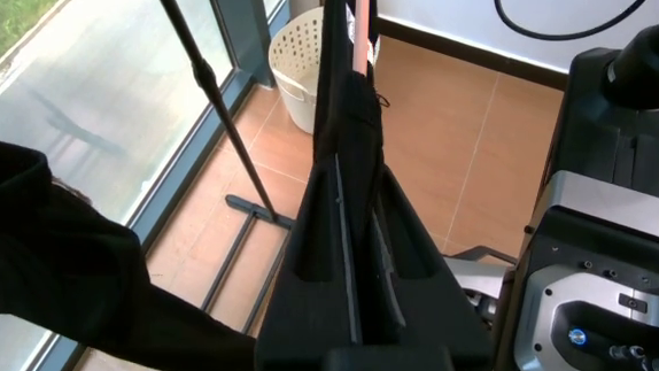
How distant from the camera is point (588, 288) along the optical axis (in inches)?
16.59

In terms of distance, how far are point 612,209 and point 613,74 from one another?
0.617 ft

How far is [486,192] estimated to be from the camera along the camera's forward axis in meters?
1.543

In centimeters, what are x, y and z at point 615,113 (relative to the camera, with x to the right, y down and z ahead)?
(38.0, -9.6, 49.6)

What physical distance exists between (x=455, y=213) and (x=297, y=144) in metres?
0.708

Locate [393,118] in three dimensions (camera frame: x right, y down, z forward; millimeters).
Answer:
(289, -305, 1704)

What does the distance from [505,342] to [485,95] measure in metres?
1.546

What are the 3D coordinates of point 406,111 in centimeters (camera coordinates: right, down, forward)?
(35.6, -34.1, 172.6)

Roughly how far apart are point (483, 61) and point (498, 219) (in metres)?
0.795

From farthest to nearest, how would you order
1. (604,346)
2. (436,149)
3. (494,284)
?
(436,149) > (494,284) > (604,346)

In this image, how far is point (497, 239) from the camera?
4.766ft

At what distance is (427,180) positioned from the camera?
157.0 cm

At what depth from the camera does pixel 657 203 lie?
44.4cm

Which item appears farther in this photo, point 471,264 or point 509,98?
point 509,98

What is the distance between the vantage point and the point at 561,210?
461 mm

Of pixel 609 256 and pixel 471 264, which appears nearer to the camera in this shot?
pixel 609 256

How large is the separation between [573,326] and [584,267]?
0.080m

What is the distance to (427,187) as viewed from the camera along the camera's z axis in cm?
155.7

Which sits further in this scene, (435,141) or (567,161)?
(435,141)

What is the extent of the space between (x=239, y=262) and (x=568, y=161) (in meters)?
1.164

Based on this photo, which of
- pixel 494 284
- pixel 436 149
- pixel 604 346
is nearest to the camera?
pixel 604 346

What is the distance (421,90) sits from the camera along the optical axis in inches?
69.92

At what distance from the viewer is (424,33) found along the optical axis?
1.812 m
